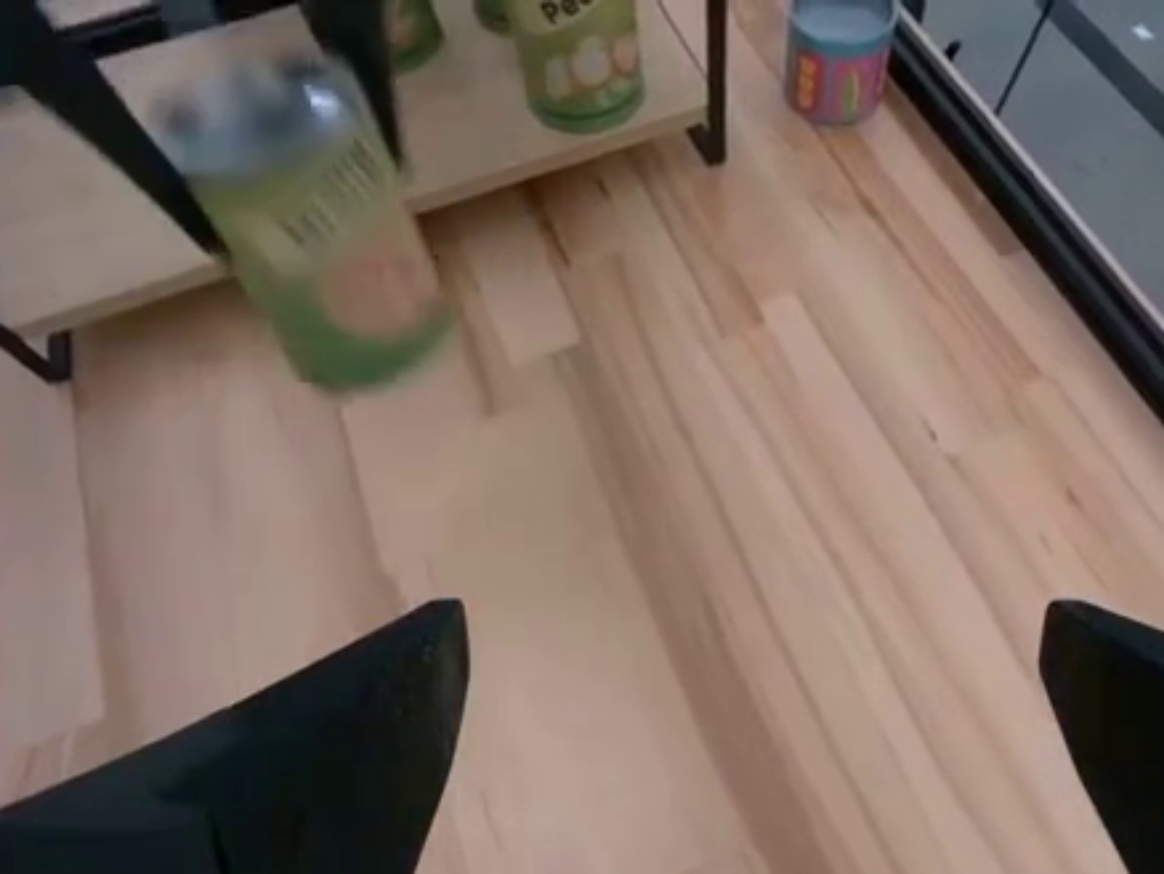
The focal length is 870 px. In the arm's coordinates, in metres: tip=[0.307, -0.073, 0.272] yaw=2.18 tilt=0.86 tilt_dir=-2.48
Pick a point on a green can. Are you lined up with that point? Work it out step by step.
Green can: pixel (578, 41)
Going straight down, the gripper lands at: (750, 858)
Offset right in the picture ≈ -0.075 m
Offset up in the picture ≈ 0.367 m
Picture right, in the arm's axes = (cos(yaw), sin(yaw)) = (cos(2.18), sin(2.18)) = (-0.572, 0.820)
Picture up, in the arm's axes = (-sin(yaw), cos(yaw)) = (-0.820, -0.572)
Move = offset right · picture right + offset up · picture up = -0.075 · (-0.572, 0.820) + 0.367 · (-0.820, -0.572) = (-0.258, -0.271) m
Target = tip + move = (0.307, -0.073) + (-0.258, -0.271) = (0.049, -0.344) m
Distance to move = √((-0.258)² + (-0.271)²) = 0.374 m
Lined up (within 0.02 m)? 0.374 ≥ 0.02, so no
